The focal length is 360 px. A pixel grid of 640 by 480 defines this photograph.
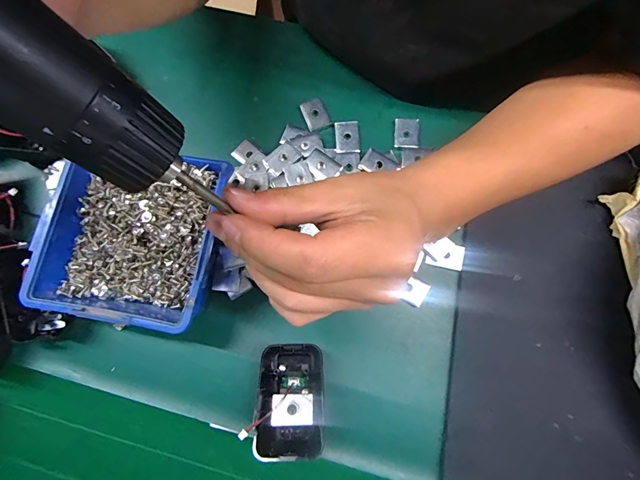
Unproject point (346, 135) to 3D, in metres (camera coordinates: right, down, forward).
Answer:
(0.022, -0.089, 0.307)

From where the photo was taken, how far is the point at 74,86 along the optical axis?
0.333ft

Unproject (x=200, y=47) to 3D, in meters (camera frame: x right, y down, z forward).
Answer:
(-0.111, -0.178, 0.335)

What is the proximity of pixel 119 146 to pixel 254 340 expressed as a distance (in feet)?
0.636

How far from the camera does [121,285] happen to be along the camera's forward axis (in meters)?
0.260

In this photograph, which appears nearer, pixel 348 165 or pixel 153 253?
pixel 153 253

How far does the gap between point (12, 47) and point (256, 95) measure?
0.246m

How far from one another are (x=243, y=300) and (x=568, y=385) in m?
0.245

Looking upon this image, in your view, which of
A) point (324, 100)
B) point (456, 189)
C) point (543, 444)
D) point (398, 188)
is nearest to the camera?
point (398, 188)

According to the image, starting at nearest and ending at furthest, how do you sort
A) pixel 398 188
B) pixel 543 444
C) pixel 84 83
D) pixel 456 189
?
pixel 84 83
pixel 398 188
pixel 456 189
pixel 543 444

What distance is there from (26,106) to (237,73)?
0.851ft

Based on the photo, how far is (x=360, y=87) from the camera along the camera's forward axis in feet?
1.069

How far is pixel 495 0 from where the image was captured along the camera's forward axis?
0.204 m

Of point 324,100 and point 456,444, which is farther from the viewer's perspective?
point 324,100

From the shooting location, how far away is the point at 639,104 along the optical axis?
219 mm

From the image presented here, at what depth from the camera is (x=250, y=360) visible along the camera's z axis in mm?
272

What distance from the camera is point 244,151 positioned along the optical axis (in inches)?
12.02

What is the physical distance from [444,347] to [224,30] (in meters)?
0.339

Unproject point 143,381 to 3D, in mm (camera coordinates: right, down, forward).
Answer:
(-131, 105, 268)

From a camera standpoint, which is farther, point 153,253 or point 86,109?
point 153,253

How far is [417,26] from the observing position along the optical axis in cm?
24.4

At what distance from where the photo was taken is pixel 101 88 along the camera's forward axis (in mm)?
106

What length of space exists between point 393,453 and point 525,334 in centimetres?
12.9
